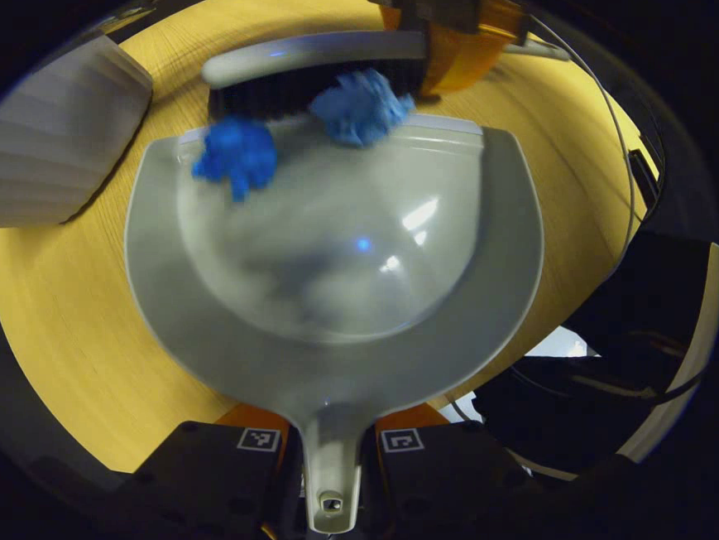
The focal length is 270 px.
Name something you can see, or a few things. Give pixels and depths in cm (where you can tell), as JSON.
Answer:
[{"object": "dustpan", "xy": [331, 250], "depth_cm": 13.4}, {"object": "desk", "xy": [50, 325]}]

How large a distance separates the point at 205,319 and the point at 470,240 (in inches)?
5.83

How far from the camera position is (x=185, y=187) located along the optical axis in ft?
0.390

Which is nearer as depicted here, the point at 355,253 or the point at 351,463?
the point at 351,463

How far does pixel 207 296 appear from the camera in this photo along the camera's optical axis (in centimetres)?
12.4

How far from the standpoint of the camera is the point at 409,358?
0.390 ft

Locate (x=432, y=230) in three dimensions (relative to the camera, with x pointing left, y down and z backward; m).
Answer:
(-0.039, -0.024, -0.137)

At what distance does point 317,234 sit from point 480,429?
0.403ft

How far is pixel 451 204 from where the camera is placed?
13.6cm

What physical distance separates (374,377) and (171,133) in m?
0.210

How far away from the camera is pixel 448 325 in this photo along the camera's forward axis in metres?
0.126

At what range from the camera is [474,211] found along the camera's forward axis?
13.7 centimetres

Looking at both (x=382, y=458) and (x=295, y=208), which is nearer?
(x=382, y=458)

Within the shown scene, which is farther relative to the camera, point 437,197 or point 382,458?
point 437,197

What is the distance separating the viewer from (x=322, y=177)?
129 mm

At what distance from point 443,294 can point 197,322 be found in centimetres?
12.8

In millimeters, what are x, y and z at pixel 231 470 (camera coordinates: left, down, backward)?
(34, 64, -47)

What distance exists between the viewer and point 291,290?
0.434 feet
